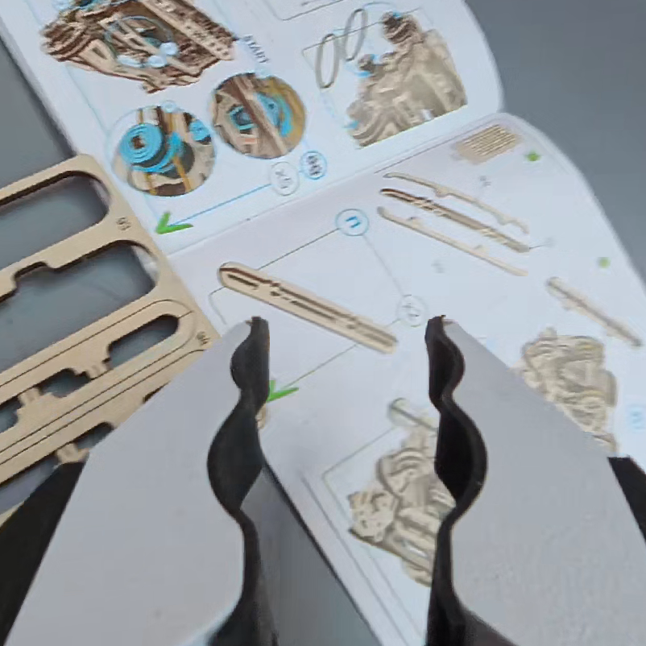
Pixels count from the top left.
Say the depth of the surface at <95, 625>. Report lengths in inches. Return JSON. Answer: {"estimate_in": 2.7}
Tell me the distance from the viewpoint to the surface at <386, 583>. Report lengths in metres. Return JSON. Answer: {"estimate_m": 0.169}
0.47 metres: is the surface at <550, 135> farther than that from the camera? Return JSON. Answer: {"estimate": false}
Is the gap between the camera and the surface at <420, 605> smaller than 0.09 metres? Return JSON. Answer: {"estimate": false}
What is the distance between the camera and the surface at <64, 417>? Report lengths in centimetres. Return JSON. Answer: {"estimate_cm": 16.1}
